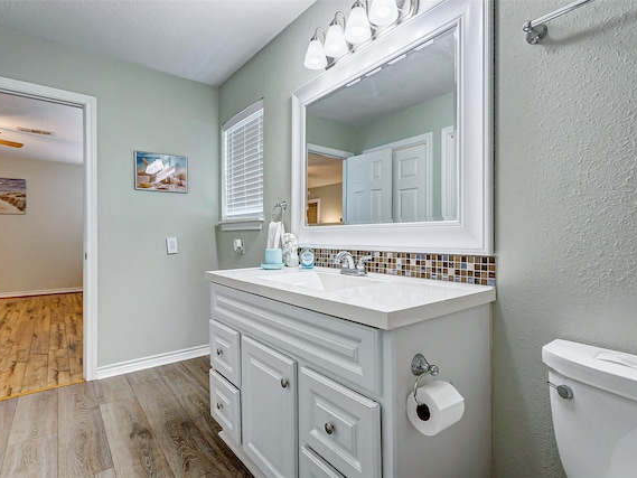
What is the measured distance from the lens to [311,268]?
187 centimetres

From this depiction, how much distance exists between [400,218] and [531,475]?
0.97 meters

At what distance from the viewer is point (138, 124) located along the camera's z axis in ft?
8.80

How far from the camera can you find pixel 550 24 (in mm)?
1027

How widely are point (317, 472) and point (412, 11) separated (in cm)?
172

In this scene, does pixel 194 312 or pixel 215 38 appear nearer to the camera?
pixel 215 38

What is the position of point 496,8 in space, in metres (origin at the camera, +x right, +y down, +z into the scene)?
(0.60, -0.77, 1.15)

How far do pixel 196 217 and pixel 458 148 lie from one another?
2.32 metres

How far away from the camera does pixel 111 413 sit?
2029 millimetres

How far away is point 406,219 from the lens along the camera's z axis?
4.79ft

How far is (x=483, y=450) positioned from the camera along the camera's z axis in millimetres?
1139

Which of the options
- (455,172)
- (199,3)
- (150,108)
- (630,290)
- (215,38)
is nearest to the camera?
(630,290)

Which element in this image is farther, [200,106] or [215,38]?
[200,106]

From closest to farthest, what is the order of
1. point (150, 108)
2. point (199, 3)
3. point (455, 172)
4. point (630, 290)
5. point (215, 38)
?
1. point (630, 290)
2. point (455, 172)
3. point (199, 3)
4. point (215, 38)
5. point (150, 108)

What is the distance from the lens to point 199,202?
118 inches

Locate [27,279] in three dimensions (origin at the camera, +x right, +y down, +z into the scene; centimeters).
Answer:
(-470, 65, 575)

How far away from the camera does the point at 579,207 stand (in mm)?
969

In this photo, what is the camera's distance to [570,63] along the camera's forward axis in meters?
0.99

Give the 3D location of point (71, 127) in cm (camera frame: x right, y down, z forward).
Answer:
(-282, -128, 404)

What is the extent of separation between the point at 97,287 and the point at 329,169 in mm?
1908

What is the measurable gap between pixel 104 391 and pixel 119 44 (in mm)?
2314

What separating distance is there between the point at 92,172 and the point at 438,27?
2377 mm
